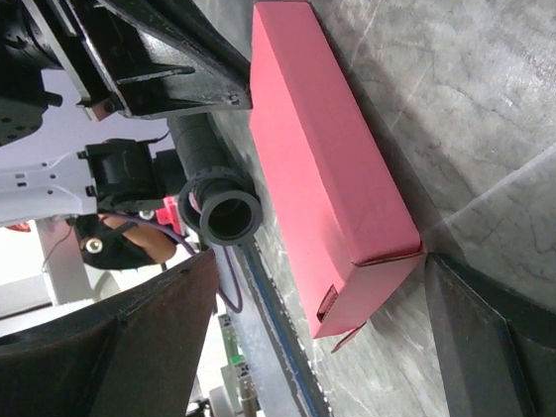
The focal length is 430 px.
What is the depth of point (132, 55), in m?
0.24
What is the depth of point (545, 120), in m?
0.10
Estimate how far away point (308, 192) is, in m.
0.16
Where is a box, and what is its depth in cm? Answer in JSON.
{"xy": [353, 239], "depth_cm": 13.6}
